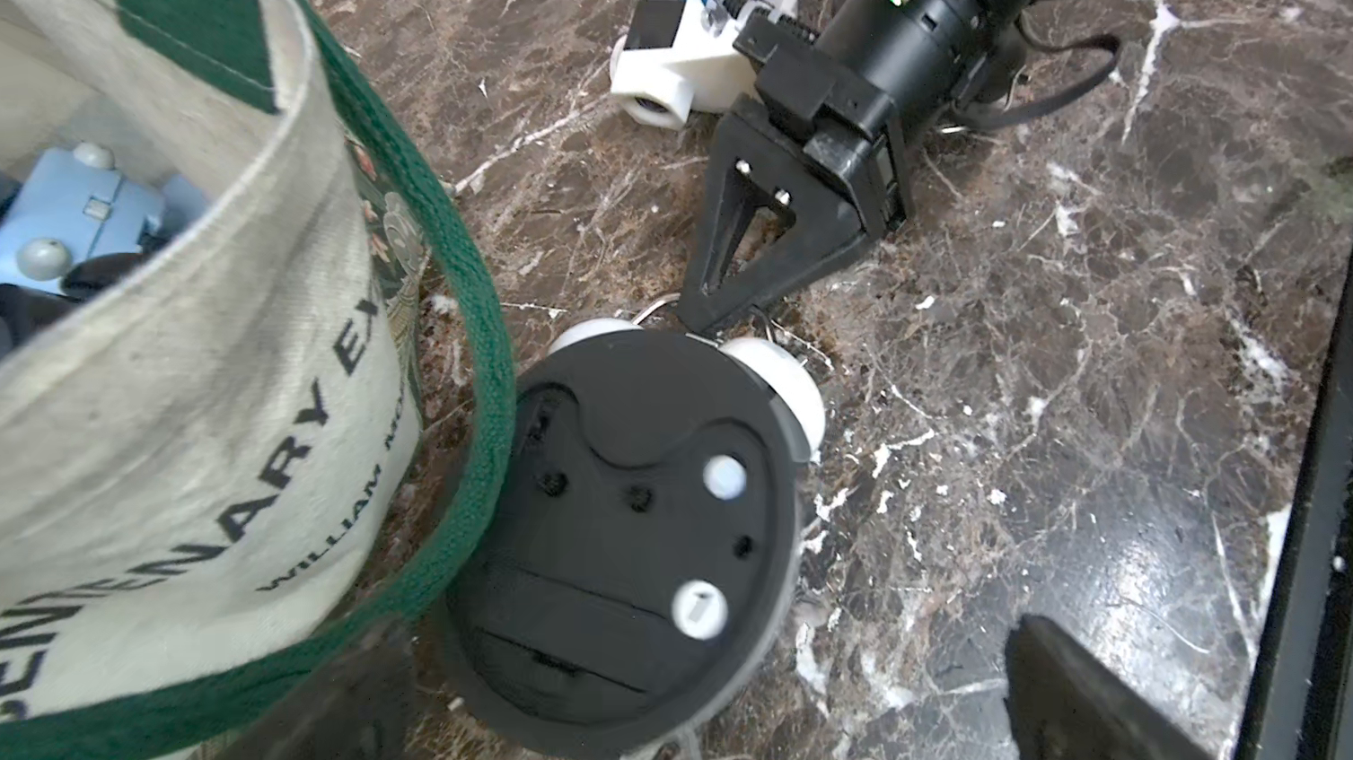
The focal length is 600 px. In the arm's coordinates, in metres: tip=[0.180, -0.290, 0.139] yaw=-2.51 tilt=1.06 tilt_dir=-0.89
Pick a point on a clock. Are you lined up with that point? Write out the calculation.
Clock: at (628, 518)
Going straight down, the gripper lands at: (750, 697)
Gap right in the image ≈ -0.023 m
Gap up in the image ≈ 0.031 m
Image right, in the arm's axes = (cos(yaw), sin(yaw)) = (cos(-2.51), sin(-2.51)) = (-0.807, -0.590)
Image up, in the arm's axes = (-sin(yaw), cos(yaw)) = (0.590, -0.807)
Move = gap right × image right + gap up × image up = -0.023 × (-0.807, -0.590) + 0.031 × (0.590, -0.807) = (0.037, -0.011) m
New position = tip + move = (0.180, -0.290) + (0.037, -0.011) = (0.217, -0.301) m
Distance to move = √(0.037² + (-0.011)²) = 0.039 m
Lined up (within 0.02 m)? 0.039 ≥ 0.02, so no
